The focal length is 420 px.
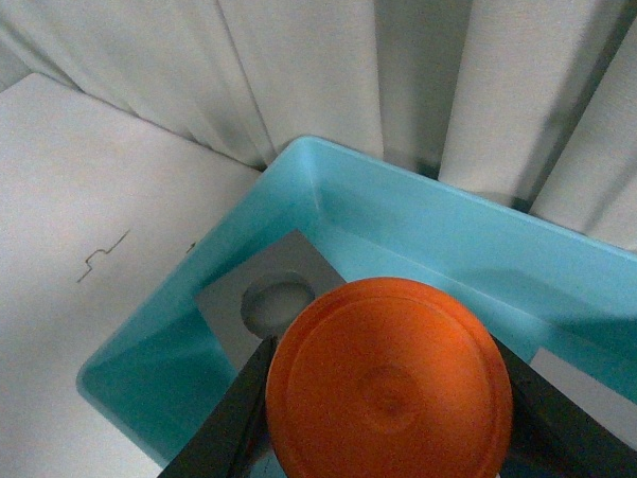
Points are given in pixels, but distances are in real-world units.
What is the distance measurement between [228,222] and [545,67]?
0.679 feet

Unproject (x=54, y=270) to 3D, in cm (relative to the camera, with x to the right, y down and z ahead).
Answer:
(-26.2, 3.2, 41.9)

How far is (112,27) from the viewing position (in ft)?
1.22

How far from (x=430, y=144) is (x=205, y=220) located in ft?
0.78

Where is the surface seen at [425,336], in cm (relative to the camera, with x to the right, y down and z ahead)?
(2.0, 1.8, 7.7)

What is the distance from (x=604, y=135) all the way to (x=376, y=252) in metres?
0.20

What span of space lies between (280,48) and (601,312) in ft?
0.89

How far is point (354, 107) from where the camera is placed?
28.7 centimetres

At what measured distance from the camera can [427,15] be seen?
221 millimetres

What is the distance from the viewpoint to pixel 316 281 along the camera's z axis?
275mm

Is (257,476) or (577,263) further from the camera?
(577,263)

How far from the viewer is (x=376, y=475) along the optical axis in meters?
0.07

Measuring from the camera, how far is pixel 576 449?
62 millimetres

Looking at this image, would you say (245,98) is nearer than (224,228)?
No

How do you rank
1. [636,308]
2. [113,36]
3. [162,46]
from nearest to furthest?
[636,308]
[162,46]
[113,36]

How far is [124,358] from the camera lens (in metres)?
0.26

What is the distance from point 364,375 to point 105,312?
0.37 meters

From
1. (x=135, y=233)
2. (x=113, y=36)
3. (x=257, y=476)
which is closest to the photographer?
(x=257, y=476)

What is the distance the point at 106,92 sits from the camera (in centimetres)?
52.0

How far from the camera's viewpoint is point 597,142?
0.20 metres

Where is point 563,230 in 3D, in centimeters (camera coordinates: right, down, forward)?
(14.5, -0.5, 24.7)

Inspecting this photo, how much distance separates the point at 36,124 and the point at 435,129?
1.751ft
